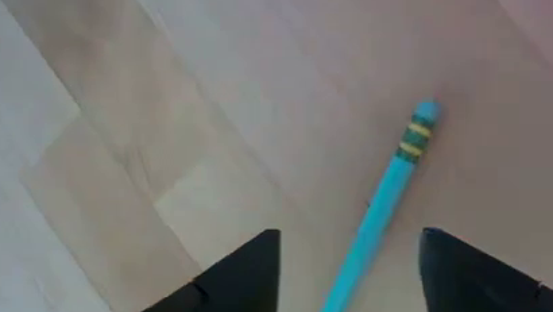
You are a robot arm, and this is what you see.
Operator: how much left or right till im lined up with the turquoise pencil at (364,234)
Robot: Right: 0.9 cm.
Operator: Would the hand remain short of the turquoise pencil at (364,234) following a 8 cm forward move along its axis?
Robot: No.
